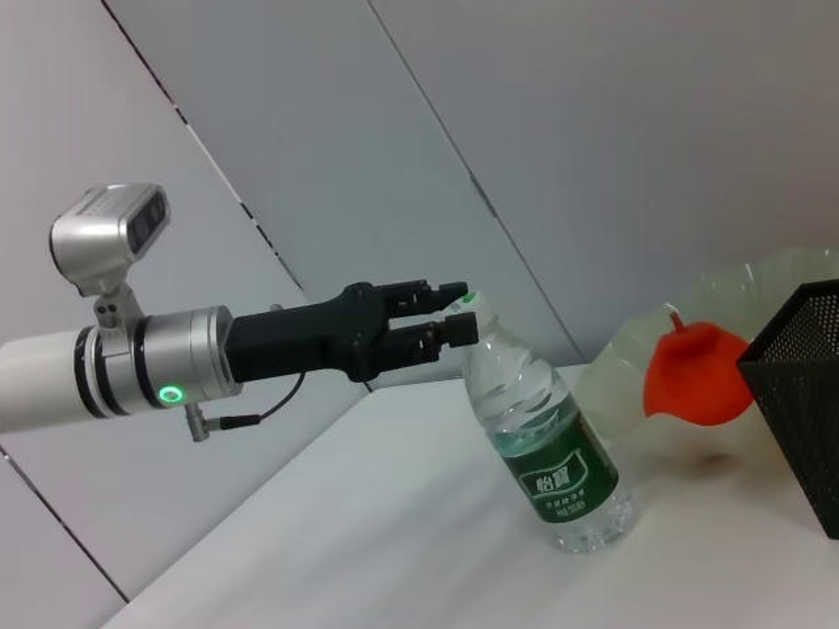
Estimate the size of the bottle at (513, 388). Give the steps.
Physical size ~ 18.3 cm
Edges: (460, 300), (606, 544)
Size in pixels = sqrt((606 - 460)**2 + (544 - 300)**2) = 284 px
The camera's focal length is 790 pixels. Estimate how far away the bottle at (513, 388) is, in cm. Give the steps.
Depth = focal length * physical size / size in pixels = 790 * 18.3 / 284 = 50.9 cm
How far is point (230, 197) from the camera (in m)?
1.05
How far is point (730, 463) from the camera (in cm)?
51.1
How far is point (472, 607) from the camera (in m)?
0.53
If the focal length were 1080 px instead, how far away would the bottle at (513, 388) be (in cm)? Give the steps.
Depth = focal length * physical size / size in pixels = 1080 * 18.3 / 284 = 69.6 cm
